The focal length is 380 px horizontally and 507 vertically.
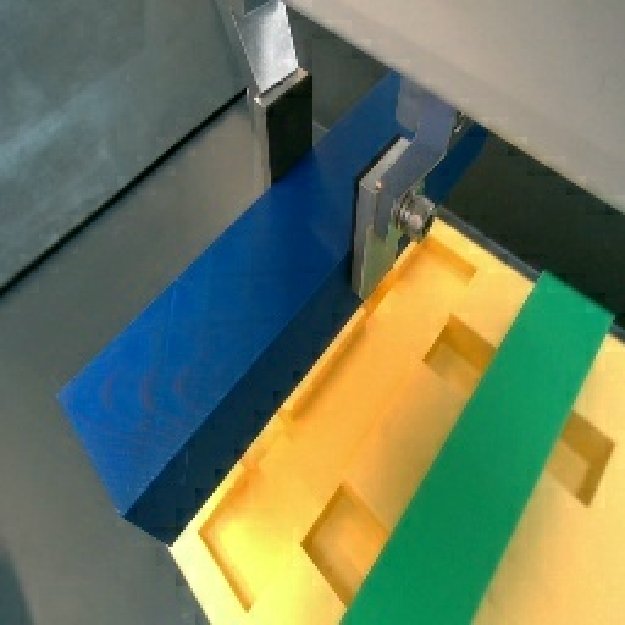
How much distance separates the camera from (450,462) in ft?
0.553

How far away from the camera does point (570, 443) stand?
213mm

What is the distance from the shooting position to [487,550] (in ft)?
0.497

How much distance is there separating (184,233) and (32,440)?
178 mm

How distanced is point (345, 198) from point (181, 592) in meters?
0.202

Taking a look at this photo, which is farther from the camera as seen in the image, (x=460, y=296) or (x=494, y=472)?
(x=460, y=296)

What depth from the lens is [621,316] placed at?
273mm

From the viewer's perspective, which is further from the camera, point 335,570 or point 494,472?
point 335,570

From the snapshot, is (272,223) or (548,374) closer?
(272,223)

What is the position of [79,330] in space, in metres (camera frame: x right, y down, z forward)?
(-0.195, 0.012, 0.327)

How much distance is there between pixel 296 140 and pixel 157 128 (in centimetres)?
32.1

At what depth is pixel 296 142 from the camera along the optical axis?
0.155 m

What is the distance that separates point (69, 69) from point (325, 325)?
38.9 centimetres

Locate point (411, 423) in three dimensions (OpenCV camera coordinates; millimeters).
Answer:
(57, 45, 205)

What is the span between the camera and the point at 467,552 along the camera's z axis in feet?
0.499

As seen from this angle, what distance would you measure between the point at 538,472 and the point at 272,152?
151 millimetres

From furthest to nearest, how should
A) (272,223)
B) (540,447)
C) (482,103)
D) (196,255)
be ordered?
(196,255) → (540,447) → (272,223) → (482,103)

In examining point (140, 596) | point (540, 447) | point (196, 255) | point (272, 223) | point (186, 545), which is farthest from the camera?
point (196, 255)

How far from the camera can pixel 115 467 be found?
10.9 cm

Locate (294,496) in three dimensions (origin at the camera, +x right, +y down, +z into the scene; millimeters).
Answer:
(-6, 73, 201)

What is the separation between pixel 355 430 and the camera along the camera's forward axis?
0.214 meters

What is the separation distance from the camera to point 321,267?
0.443 feet

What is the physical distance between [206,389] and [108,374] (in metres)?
0.033
